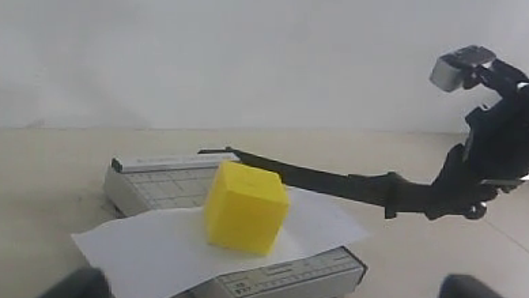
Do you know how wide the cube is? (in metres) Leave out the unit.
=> 0.076
